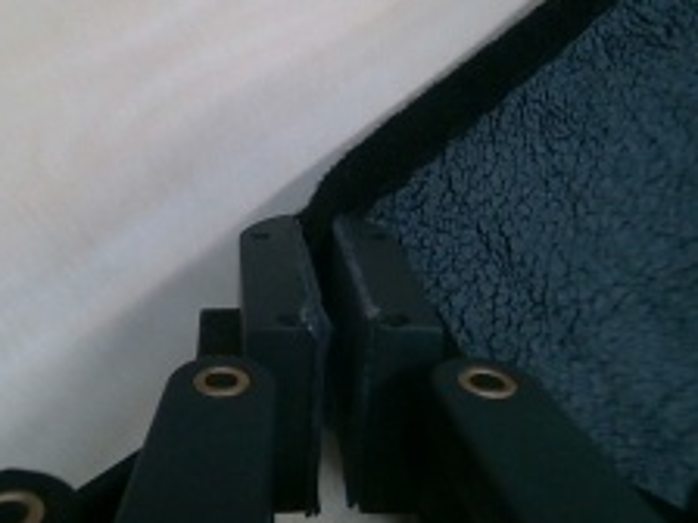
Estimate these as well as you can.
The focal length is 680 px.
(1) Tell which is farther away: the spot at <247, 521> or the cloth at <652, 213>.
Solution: The cloth at <652, 213>.
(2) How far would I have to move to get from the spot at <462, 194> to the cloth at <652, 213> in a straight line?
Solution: 3.7 centimetres.
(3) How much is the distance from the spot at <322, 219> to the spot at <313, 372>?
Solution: 5.1 centimetres.
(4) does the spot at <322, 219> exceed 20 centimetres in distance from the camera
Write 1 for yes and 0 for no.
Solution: 0
